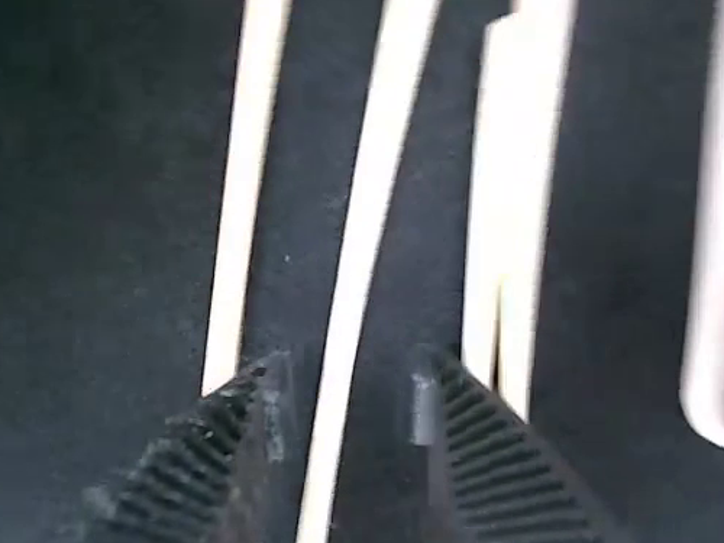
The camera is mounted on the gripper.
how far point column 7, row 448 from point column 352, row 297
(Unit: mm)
79 mm

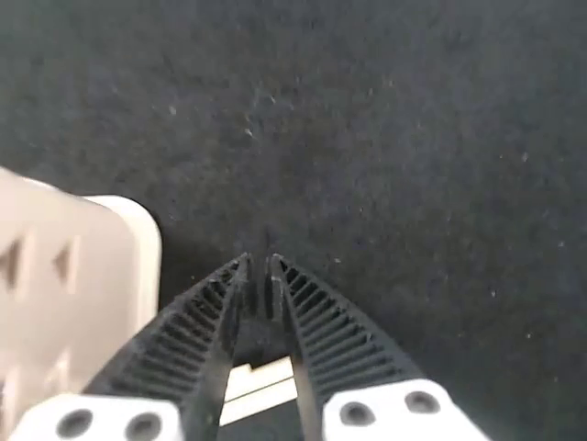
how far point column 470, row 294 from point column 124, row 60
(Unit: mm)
151 mm

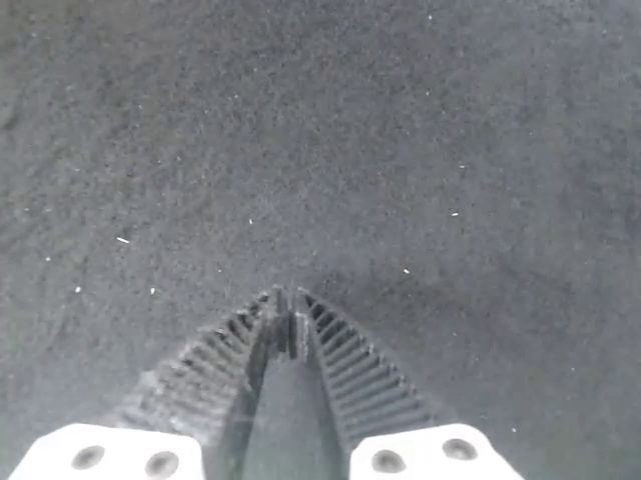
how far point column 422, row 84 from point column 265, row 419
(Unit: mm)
114 mm

